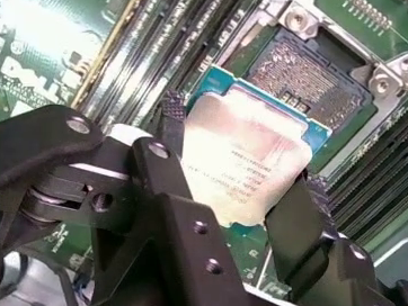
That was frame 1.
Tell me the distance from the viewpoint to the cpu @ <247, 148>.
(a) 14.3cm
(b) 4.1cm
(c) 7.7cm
a

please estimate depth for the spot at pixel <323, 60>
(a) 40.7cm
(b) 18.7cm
b

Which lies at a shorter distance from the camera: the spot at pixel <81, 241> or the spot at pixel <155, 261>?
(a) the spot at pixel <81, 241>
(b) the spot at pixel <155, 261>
b

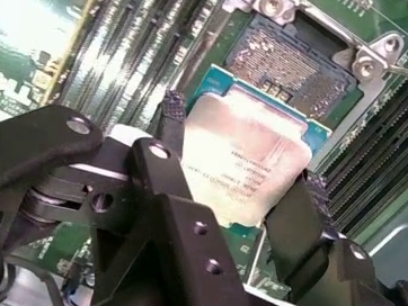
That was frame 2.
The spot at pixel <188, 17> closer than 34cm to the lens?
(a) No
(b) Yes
b

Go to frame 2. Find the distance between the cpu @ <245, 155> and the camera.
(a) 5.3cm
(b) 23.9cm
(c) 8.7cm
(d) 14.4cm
d

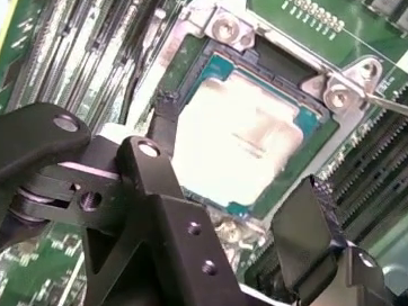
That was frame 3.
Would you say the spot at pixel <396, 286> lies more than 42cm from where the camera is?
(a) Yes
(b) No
b

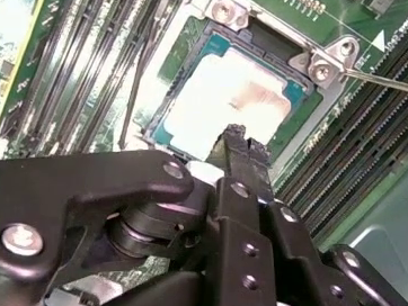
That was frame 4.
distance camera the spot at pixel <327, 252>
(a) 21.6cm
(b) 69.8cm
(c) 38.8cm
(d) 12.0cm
d

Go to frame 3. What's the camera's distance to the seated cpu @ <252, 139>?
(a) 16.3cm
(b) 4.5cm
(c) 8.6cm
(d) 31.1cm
a

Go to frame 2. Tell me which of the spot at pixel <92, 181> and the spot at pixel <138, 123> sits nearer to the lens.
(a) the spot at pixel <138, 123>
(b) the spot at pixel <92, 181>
b

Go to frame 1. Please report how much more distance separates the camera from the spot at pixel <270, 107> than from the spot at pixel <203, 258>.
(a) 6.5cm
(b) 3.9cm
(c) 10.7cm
a

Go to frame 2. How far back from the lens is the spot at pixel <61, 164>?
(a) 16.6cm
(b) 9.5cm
b

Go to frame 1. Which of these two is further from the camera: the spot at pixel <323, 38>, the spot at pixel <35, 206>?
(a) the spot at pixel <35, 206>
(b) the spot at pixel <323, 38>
b

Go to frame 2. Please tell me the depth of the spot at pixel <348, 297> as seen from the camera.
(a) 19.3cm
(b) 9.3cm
b

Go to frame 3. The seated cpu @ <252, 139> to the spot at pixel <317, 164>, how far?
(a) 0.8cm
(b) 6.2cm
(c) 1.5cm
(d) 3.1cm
d

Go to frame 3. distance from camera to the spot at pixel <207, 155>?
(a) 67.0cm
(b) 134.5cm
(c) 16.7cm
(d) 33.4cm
c

